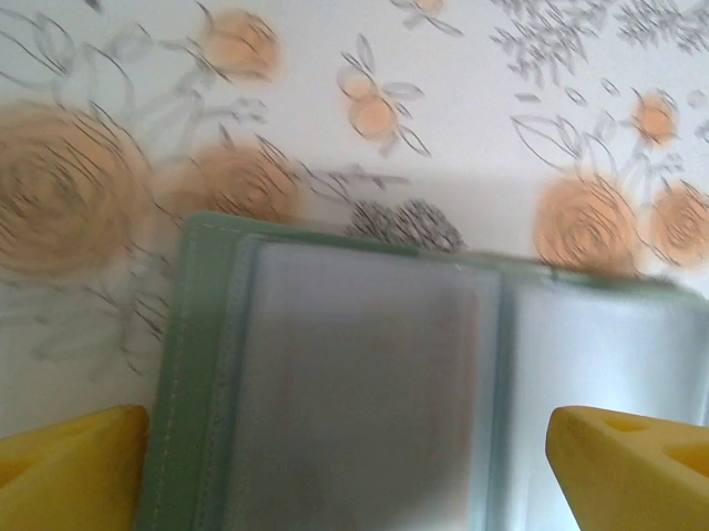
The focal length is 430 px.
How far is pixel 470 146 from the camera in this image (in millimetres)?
127

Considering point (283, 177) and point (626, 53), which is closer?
point (283, 177)

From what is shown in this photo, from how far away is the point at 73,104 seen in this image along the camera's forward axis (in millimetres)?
98

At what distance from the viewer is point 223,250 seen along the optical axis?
102 millimetres

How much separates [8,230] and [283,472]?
0.268 ft

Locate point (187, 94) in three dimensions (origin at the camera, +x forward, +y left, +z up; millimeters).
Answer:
(105, 42, 42)

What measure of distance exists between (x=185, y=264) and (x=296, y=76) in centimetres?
5.7

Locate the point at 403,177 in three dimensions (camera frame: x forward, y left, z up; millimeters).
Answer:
(120, -13, 25)

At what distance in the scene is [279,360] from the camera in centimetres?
10.3

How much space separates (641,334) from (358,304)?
0.085 m

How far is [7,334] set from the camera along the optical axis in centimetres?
9.0

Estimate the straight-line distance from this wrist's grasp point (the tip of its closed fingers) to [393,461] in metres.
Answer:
0.024

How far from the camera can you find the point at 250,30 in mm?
111

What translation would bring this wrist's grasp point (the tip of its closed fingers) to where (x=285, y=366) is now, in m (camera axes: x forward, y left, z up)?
(0.009, 0.019, 0.010)

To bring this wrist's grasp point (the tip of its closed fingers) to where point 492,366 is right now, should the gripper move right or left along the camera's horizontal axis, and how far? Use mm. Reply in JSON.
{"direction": "right", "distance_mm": 36}

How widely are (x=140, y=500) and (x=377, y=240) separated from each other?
82 millimetres

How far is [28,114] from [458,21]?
4.58 inches

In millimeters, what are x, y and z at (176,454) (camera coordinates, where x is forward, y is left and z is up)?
(98, 42, -43)

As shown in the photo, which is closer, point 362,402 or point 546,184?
point 362,402

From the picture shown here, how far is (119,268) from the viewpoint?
0.320 feet

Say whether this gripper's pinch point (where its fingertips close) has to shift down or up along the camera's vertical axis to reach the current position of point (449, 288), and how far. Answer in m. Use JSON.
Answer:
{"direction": "up", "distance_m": 0.028}

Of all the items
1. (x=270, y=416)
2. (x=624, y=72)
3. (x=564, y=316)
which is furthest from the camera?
(x=624, y=72)

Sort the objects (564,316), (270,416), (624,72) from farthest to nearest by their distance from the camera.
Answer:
(624,72)
(564,316)
(270,416)

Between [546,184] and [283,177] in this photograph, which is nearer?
[283,177]

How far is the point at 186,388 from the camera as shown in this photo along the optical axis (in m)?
0.099

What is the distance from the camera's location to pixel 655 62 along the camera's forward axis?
0.496 ft

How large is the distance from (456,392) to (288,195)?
68 millimetres
